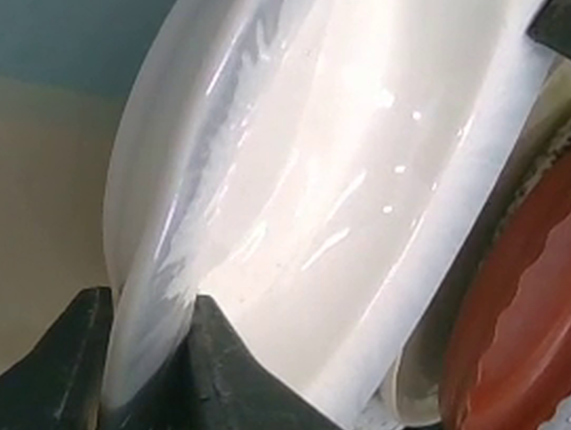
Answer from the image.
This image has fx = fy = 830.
The image puts the spot at pixel 348,334 at a depth of 9.0 inches.
Seen from the camera, of the spot at pixel 407,365 and the spot at pixel 93,220 the further one is the spot at pixel 407,365.
The range from the camera to the spot at pixel 154,268 is 4.3 inches.
From where the picture was taken, the spot at pixel 428,15 is about 7.8 inches away.
The z-distance from the camera to the spot at pixel 60,424 is 3.3 inches.
